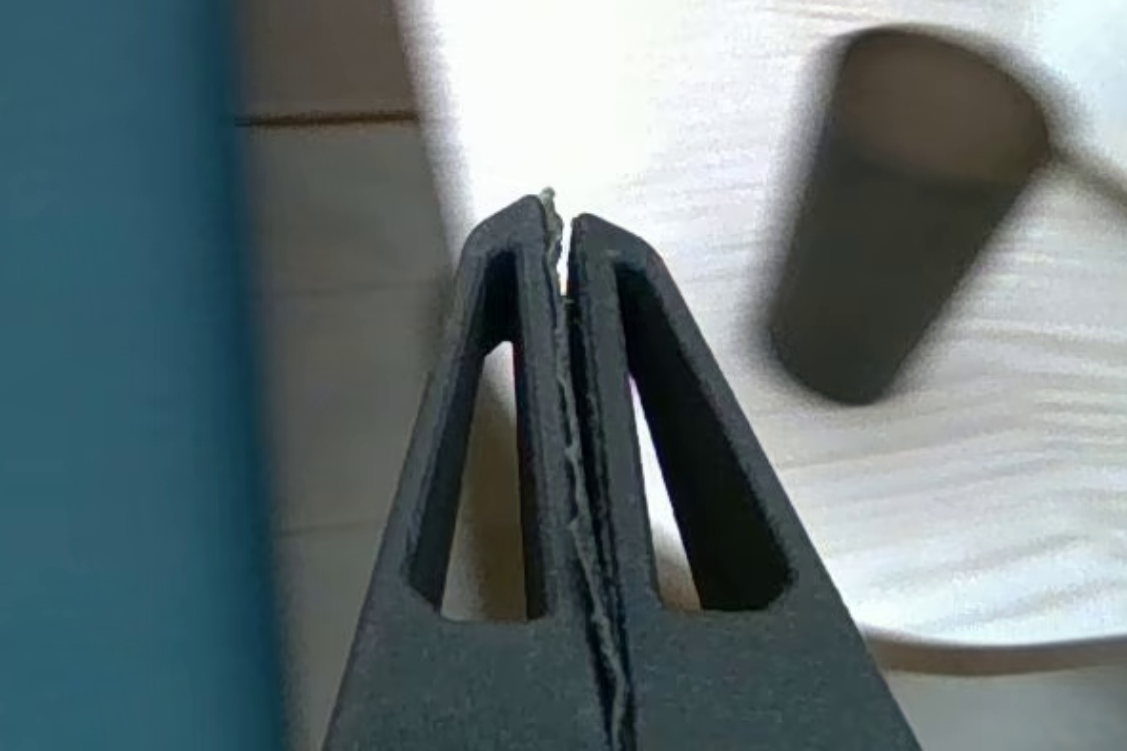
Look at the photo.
Tell me the distance from the viewpoint to the cup. [cm] Number only.
37.3
Grasp planning: width of the cup? [cm] Number only.
5.9
What's the physical length of the cup? [cm] Number only.
13.1
